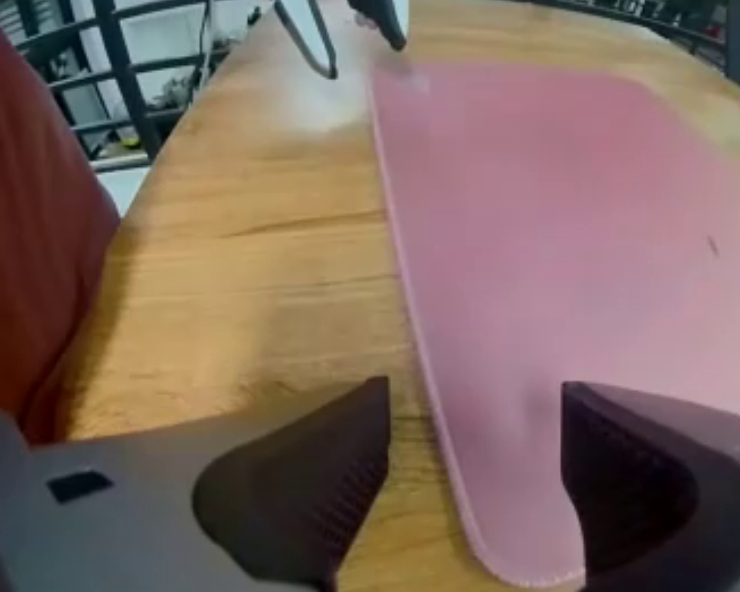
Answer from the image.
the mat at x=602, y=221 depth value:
19.0 centimeters
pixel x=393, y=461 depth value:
13.7 centimeters
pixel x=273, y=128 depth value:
27.3 centimeters
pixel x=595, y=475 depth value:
8.4 centimeters
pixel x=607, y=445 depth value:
7.7 centimeters
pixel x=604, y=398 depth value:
8.6 centimeters
